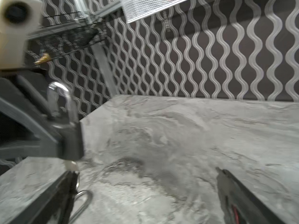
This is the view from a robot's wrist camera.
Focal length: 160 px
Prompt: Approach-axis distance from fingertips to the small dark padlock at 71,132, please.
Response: About 0.033 metres.

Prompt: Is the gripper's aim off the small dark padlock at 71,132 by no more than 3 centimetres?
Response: No

